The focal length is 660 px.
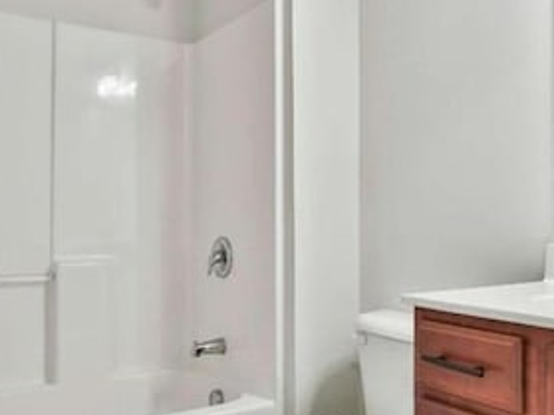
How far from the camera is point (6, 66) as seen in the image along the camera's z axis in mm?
2602

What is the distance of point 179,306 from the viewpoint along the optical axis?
2969mm

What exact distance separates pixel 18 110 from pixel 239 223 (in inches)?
38.4

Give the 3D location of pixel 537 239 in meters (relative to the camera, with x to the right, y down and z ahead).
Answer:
(0.72, 0.09, 1.82)

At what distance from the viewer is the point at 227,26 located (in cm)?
273

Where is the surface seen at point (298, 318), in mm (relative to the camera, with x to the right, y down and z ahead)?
(79, 399, 2341)

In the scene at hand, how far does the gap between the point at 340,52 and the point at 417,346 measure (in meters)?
1.37

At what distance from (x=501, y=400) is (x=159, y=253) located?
1.95 meters

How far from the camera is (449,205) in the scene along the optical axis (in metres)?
2.09

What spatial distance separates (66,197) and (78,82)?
0.48m

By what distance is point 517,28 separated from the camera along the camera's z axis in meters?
1.89

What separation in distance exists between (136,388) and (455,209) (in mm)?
1535

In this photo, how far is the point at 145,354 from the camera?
9.36 feet

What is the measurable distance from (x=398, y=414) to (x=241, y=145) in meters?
1.23

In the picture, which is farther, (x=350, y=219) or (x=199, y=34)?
(x=199, y=34)

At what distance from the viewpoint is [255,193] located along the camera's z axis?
2513 mm

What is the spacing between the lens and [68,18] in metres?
2.79

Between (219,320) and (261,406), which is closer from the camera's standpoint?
(261,406)

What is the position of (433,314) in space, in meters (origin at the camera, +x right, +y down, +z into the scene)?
(0.34, 0.23, 1.40)

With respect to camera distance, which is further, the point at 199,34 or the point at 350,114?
the point at 199,34

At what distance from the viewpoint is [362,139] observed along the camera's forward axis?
249 centimetres
